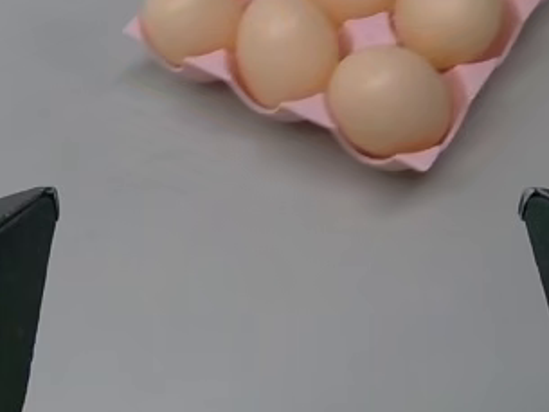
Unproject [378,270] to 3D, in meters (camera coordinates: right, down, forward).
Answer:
(0.034, 0.021, 0.241)

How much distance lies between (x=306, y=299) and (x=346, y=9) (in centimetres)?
11.2

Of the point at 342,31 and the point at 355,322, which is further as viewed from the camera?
the point at 342,31

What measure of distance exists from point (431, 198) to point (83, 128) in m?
0.14

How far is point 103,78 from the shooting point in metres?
0.30

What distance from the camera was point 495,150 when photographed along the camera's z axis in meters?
0.27

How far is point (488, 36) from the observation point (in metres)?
0.25

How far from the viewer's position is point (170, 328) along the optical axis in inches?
9.03

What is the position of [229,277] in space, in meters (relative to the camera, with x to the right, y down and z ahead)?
(-0.015, 0.024, 0.240)

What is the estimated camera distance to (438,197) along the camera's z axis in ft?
0.85

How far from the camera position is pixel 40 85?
0.30 meters

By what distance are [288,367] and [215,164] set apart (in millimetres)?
87

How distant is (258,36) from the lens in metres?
0.25

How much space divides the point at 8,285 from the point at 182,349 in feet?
0.50

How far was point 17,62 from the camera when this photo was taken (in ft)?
1.01

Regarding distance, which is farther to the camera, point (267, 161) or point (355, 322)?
point (267, 161)

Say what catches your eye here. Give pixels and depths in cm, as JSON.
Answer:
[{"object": "carton", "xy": [423, 155], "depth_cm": 23.3}]
